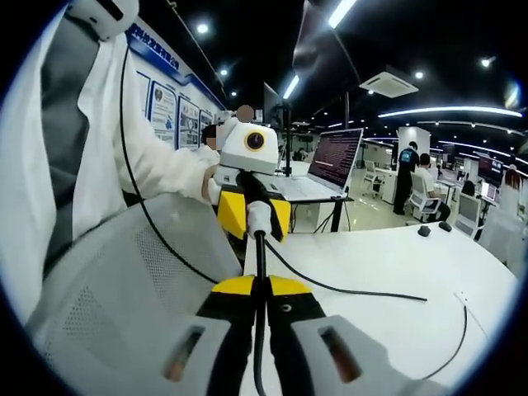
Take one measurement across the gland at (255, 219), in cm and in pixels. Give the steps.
Real span ≈ 2.0 cm
Edges: (246, 220), (269, 219)
Span in the image = √((269 − 246)² + (220 − 219)²) = 23 px
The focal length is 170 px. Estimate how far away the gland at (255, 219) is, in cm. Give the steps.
Distance from the camera = focal length × real span / span in the image = 170 × 2.0 / 23 = 14.8 cm
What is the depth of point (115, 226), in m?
0.152
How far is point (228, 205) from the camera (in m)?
0.157
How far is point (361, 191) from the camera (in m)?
4.187
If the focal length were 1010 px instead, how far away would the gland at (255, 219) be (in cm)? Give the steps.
Distance from the camera = focal length × real span / span in the image = 1010 × 2.0 / 23 = 87.8 cm
